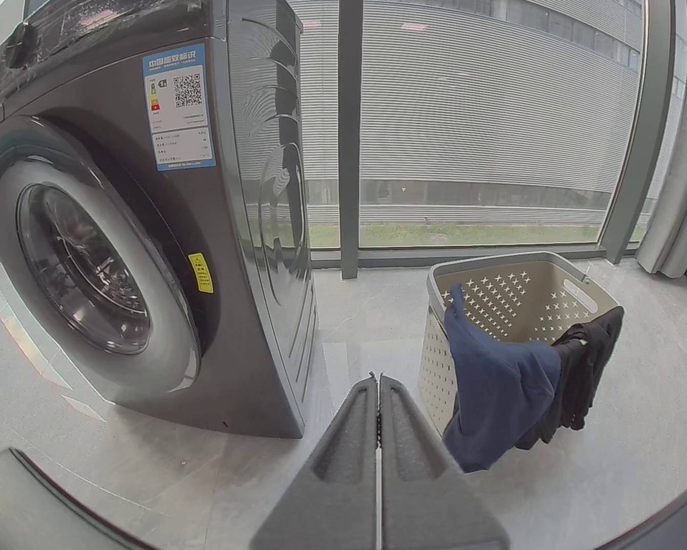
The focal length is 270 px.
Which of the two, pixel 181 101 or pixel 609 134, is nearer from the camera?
pixel 181 101

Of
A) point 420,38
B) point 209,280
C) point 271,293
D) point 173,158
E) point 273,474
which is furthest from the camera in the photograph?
point 420,38

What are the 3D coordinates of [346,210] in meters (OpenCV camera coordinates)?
(0.007, -0.224, 0.909)

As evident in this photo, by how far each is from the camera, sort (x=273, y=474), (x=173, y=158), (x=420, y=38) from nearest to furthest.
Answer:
(x=173, y=158), (x=273, y=474), (x=420, y=38)

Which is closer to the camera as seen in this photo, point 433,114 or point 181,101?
point 181,101

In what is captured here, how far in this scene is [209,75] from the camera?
0.578ft

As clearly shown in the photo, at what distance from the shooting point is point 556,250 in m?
1.113

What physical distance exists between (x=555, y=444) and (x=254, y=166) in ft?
2.754

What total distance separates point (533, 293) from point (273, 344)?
630 mm

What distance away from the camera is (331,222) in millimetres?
1089

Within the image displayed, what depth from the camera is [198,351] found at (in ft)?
1.012

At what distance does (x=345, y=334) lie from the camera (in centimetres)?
84.4

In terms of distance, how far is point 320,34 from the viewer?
2.206 ft

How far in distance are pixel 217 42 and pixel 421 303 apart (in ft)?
3.032

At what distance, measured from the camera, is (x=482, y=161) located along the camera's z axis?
0.941 meters

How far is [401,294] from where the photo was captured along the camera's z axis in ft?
3.263

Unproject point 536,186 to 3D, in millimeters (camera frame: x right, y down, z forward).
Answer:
(884, -389, 989)

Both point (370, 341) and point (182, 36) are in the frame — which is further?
point (370, 341)

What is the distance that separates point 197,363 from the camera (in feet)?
1.054

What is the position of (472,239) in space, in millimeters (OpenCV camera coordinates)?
(604, -158, 1154)

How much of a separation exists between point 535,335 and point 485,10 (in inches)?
44.35

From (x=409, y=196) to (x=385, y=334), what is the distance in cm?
56.9

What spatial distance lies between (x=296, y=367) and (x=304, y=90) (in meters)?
0.860
